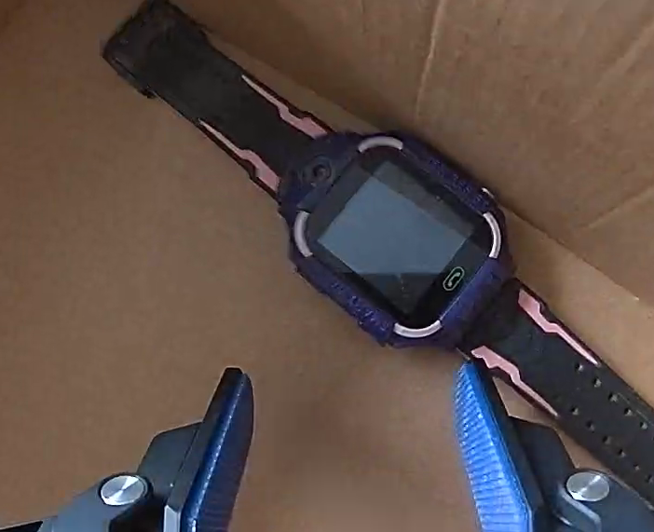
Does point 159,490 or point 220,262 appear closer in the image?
point 159,490

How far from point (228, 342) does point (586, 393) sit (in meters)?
0.091

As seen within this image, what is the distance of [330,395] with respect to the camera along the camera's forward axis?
14.0 centimetres

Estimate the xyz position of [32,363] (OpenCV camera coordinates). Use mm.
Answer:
(-83, 28, 145)

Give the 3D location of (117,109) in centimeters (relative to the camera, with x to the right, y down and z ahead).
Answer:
(-5.9, -4.4, 15.0)

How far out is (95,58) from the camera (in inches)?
5.99

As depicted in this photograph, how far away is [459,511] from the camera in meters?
0.135

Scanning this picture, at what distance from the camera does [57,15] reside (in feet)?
0.507

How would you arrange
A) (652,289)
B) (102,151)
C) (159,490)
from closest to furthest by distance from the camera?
(159,490), (652,289), (102,151)

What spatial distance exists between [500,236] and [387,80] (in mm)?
45

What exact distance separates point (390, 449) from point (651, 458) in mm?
70

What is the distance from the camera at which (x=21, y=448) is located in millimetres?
143

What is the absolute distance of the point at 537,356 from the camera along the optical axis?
0.134 m

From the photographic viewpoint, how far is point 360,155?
5.27 inches

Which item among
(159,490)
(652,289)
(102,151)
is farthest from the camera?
(102,151)

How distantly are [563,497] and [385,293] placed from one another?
0.226 ft

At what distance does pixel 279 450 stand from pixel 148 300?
5.1cm

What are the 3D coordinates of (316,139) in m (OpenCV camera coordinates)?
(-0.003, -0.031, 0.139)

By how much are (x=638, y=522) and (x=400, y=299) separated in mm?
78

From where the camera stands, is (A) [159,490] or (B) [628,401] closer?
(A) [159,490]

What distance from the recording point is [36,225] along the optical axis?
0.149m

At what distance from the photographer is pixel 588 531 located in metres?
0.064
